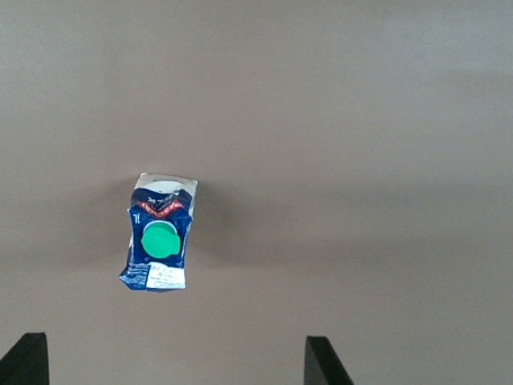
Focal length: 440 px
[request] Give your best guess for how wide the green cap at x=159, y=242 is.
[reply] Looks like 34 mm.
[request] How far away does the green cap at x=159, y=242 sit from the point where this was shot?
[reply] Approximately 396 mm.
